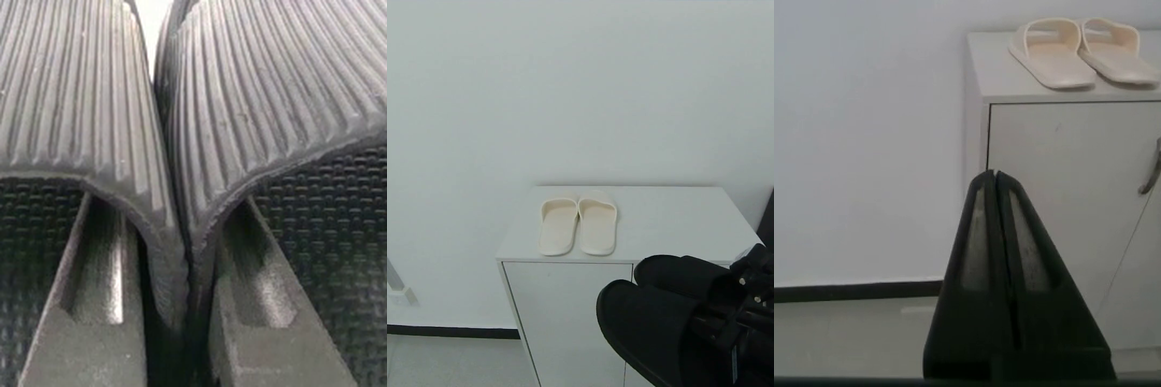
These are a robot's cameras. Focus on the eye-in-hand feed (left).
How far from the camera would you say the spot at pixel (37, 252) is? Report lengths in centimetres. The depth is 10.0 centimetres.
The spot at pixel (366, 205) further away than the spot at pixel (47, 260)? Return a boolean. True
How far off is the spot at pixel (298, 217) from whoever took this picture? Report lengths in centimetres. The camera is 11.7 centimetres from the spot at pixel (298, 217).
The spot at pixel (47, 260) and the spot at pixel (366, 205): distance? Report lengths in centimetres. It comes to 6.9 centimetres.
